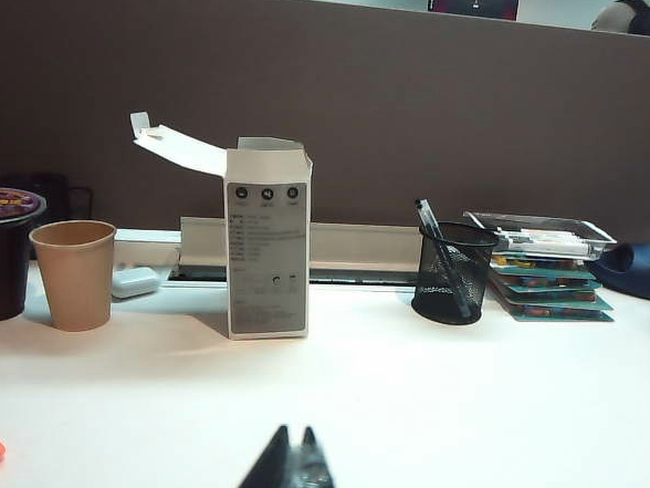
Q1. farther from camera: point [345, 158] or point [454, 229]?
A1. point [345, 158]

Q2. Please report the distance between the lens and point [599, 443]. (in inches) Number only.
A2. 15.4

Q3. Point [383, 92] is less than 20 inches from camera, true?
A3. No.

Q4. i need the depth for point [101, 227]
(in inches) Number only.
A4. 20.5

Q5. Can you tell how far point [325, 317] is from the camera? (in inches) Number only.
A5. 22.2

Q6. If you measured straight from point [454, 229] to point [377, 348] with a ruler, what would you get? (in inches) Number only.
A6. 7.4

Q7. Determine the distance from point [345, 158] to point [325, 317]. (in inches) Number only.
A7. 10.0

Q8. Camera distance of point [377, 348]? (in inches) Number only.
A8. 20.0

